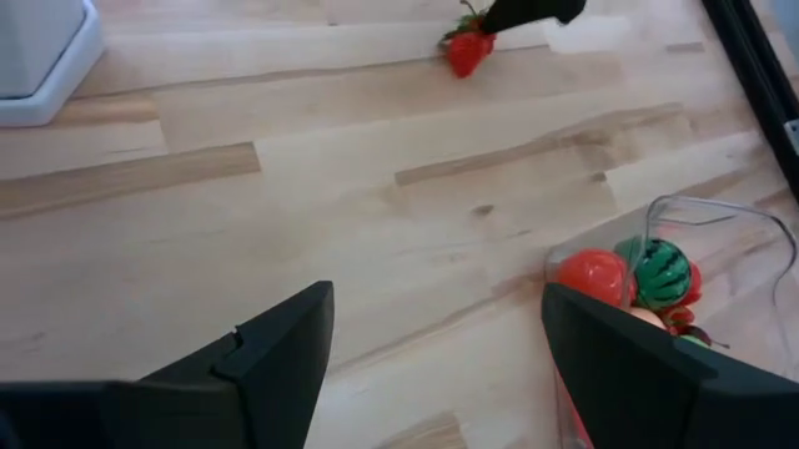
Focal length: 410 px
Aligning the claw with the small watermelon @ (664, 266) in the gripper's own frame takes 199 mm right and 82 mm down.
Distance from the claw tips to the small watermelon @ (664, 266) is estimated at 291 mm.
